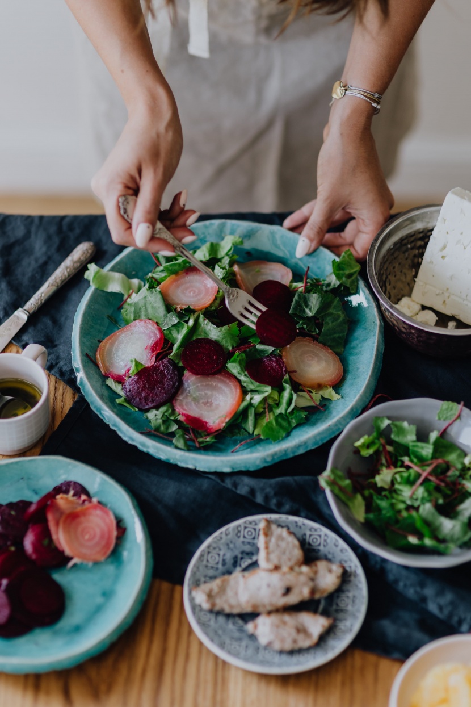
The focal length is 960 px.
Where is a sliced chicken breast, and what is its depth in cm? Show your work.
Pixel: (289, 629)
Edge pixels: (248, 631), (331, 624)
Span in pixels = √((331 - 248)² + (631 - 624)²) = 83 px
Actual span ≈ 6.8 cm
Depth = focal length × actual span / span in pixels = 960 × 6.8 / 83 = 78.7 cm
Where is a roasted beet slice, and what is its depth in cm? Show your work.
Pixel: (129, 348)
Edge pixels: (100, 368), (159, 327)
Span in pixels = √((159 - 100)² + (368 - 327)²) = 72 px
Actual span ≈ 7.3 cm
Depth = focal length × actual span / span in pixels = 960 × 7.3 / 72 = 97.3 cm
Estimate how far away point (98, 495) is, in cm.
85.4
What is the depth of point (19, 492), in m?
0.861
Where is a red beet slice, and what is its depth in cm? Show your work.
Pixel: (207, 400)
Edge pixels: (176, 410), (242, 389)
Span in pixels = √((242 - 176)² + (410 - 389)²) = 69 px
Actual span ≈ 6.6 cm
Depth = focal length × actual span / span in pixels = 960 × 6.6 / 69 = 91.8 cm
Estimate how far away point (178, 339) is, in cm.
95.6
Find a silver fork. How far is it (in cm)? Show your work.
Pixel: (231, 293)
Edge pixels: (119, 197), (257, 317)
Span in pixels = √((257 - 119)² + (317 - 197)²) = 183 px
Actual span ≈ 18.6 cm
Depth = focal length × actual span / span in pixels = 960 × 18.6 / 183 = 97.6 cm
